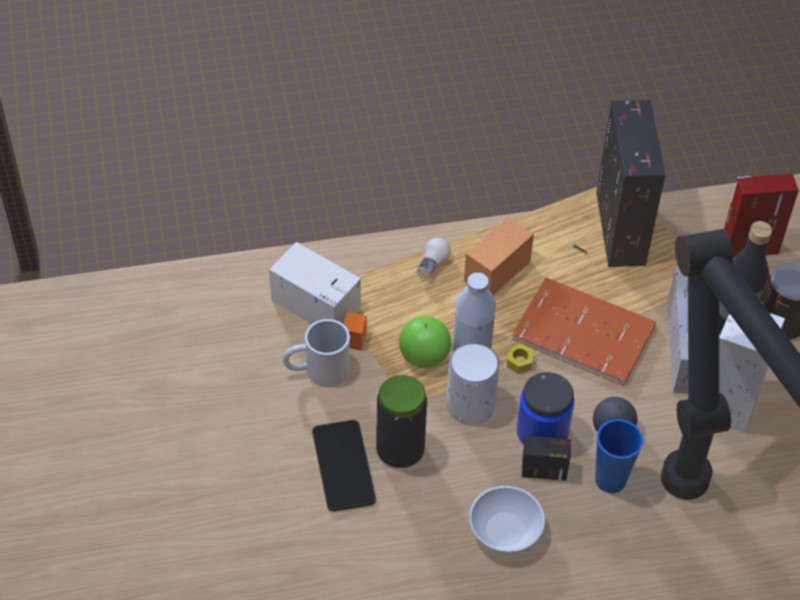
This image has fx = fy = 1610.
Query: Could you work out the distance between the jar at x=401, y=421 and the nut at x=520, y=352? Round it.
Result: 0.3 m
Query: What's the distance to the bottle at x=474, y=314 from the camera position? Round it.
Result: 2.4 m
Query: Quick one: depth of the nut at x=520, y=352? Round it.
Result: 2.5 m
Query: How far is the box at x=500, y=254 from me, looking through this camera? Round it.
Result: 2.5 m
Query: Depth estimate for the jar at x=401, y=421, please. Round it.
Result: 2.3 m
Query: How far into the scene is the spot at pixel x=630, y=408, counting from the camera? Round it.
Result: 2.4 m
